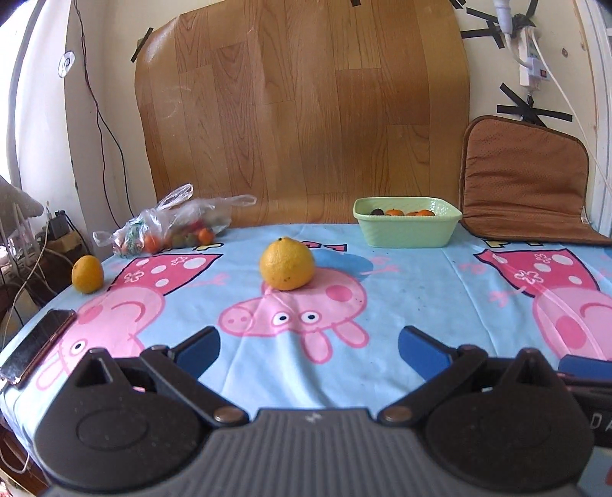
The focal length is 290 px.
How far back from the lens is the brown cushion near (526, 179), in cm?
47.1 centimetres.

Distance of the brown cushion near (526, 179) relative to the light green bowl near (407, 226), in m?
0.358 metres.

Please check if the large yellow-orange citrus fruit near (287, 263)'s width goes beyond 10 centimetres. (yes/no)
No.

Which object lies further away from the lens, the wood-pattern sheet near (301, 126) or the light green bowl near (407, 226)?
The wood-pattern sheet.

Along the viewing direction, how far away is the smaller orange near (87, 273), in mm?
355 millimetres.

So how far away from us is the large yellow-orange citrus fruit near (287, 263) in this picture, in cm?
31.4 centimetres.

